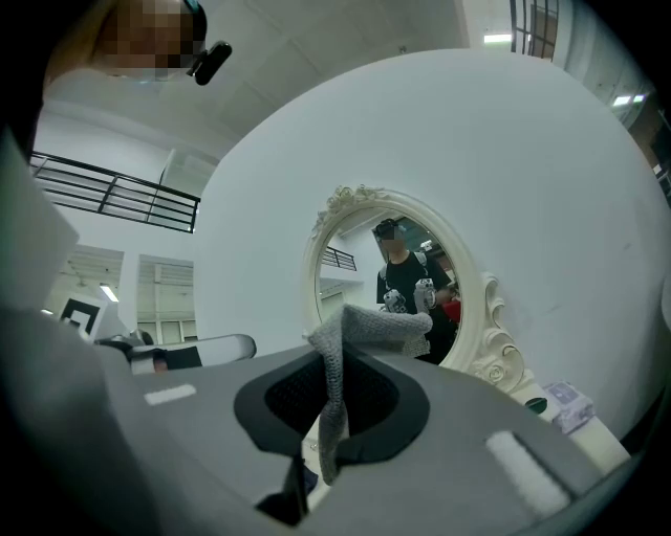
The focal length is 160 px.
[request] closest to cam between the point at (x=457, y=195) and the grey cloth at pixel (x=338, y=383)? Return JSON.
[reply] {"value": "grey cloth at pixel (x=338, y=383)"}
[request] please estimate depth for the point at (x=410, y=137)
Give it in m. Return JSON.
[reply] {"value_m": 0.432}
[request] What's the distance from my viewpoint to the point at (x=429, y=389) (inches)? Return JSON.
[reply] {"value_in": 1.9}
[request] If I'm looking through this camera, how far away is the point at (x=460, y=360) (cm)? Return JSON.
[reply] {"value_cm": 29.4}
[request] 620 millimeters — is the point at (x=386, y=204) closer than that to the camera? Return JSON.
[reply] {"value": true}
